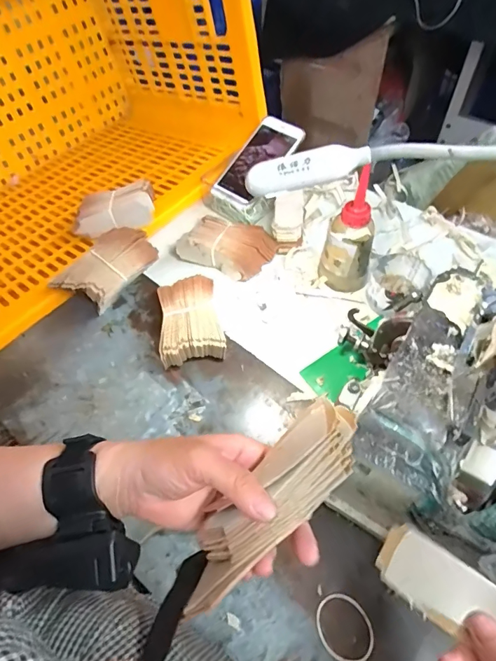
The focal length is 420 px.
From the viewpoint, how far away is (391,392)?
33.4 centimetres

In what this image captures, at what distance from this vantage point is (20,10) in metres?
0.681

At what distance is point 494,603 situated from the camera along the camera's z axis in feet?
0.777

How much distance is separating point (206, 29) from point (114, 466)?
0.665 meters

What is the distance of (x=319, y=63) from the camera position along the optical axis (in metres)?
1.497

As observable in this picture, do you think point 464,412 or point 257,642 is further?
point 257,642

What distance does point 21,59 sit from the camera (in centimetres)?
71.8

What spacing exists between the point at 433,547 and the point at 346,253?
0.339 m

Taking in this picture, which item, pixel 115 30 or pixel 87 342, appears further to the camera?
pixel 115 30

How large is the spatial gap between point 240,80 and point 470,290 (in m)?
0.503

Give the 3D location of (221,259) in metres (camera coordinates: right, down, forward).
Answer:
(-0.037, -0.097, 0.573)

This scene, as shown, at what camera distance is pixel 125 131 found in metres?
0.840

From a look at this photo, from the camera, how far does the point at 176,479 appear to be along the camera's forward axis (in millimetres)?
259

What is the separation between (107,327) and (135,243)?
11.7 centimetres

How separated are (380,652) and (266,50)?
2013mm

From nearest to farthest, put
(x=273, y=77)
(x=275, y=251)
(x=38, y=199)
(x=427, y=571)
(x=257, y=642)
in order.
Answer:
(x=427, y=571) < (x=257, y=642) < (x=275, y=251) < (x=38, y=199) < (x=273, y=77)

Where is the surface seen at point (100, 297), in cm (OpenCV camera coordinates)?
(-18.8, -4.2, 53.2)

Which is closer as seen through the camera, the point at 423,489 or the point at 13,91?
the point at 423,489

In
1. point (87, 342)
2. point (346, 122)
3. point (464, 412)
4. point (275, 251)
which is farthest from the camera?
point (346, 122)

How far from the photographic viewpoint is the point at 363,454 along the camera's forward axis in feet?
1.079

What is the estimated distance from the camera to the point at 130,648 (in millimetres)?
249

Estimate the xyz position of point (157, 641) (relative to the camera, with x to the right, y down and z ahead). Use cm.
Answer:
(-5.2, 17.9, 24.1)

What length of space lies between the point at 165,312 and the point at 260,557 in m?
0.319
